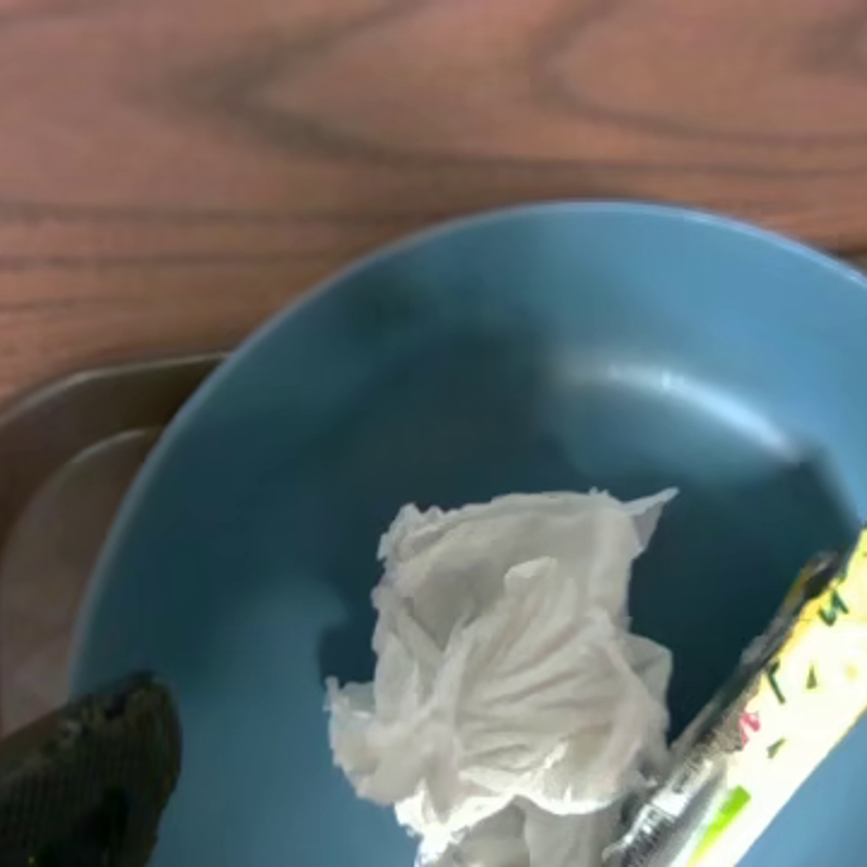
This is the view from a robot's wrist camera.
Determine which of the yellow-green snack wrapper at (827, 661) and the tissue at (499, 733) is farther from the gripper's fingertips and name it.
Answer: The yellow-green snack wrapper.
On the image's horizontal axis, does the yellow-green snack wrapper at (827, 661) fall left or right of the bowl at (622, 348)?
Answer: Right.
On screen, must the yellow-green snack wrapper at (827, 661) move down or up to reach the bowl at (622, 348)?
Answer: Up.
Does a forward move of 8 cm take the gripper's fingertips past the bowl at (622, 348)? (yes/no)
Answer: No.
